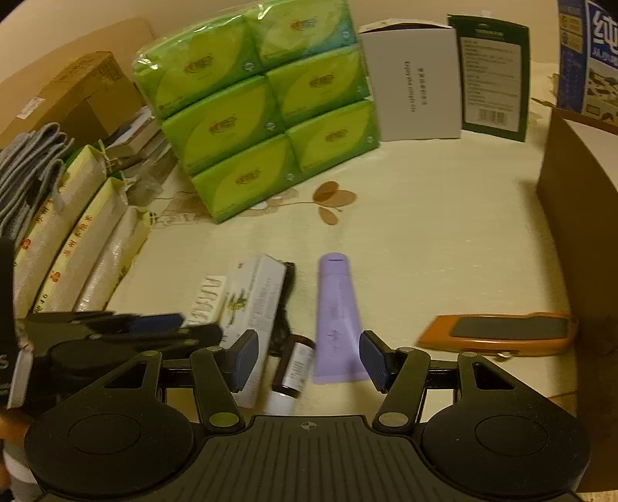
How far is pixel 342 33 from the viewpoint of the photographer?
26.7 cm

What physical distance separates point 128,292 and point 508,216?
1.606 feet

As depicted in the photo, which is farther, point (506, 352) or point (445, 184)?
point (445, 184)

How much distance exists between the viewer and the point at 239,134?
0.311 meters

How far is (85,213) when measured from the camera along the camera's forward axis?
1.049 feet

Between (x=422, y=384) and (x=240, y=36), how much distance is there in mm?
344

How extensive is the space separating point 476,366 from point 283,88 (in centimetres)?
33.6

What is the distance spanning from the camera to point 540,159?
30.6cm

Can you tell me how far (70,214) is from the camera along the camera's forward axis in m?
0.294

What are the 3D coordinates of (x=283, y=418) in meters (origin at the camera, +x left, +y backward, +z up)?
(0.005, -0.059, -0.034)

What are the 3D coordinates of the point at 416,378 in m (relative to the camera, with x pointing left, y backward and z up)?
(-0.032, -0.076, -0.032)

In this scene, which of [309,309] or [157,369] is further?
[309,309]

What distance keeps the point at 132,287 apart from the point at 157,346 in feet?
0.891

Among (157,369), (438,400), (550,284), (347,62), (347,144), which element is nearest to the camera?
(157,369)

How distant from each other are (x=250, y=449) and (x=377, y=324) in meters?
0.196

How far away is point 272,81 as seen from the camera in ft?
0.926

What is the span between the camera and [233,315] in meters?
0.227

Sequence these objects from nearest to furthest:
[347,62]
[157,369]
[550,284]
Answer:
[157,369]
[550,284]
[347,62]

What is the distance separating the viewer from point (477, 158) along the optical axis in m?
0.336

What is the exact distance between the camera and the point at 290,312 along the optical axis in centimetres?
26.1

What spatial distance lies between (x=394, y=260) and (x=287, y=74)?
244mm

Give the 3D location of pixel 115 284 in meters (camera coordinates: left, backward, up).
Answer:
(0.287, -0.364, -0.024)

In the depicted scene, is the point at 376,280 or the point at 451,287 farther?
the point at 376,280
